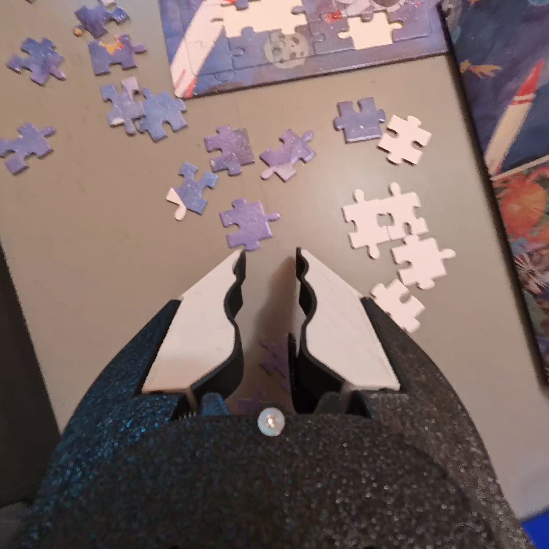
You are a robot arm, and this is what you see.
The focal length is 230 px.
Point [464, 381] sits 157 mm from the camera.
Measured in 3D, the distance from point [464, 381] to point [7, 424] is 287 mm.
The distance between the lens and point [138, 126] is 167 mm.
The Euclidean distance from point [232, 380] to point [27, 343] measures 166 mm.
